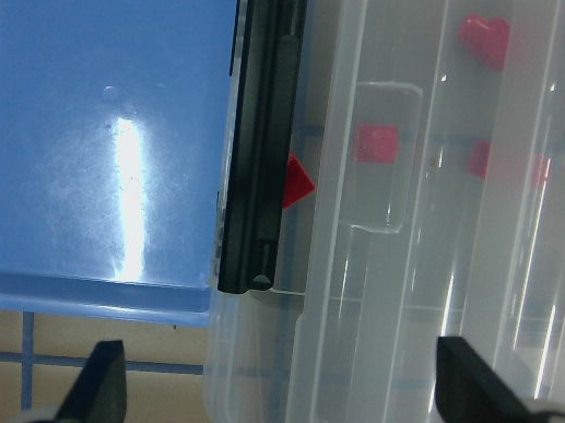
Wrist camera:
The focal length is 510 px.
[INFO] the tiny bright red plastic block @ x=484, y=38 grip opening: 4.1 centimetres.
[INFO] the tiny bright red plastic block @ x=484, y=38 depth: 43.4 centimetres.
